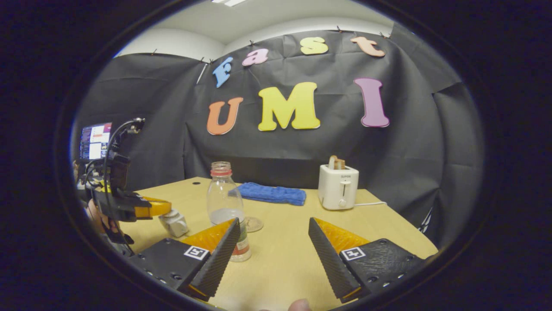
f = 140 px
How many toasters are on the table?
There is one toaster.
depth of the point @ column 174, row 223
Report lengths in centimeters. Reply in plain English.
The depth is 22.3 centimetres.
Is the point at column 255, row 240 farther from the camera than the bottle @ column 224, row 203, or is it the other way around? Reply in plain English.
the point at column 255, row 240
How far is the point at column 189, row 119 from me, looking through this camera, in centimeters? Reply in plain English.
Maybe 109.7 centimetres.
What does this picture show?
It shows a gripper's view of a table with a bottle, a blue cloth and a toaster, in front of a black backdrop with colorful letters.
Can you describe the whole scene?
A light wooden table stands in front of black fabric decorated with large colorful letters. On the table are a clear plastic bottle, a folded blue cloth and a white toaster. Two black and orange gripper jaws reach in from the bottom of the view, and there is more equipment and a screen at the left.
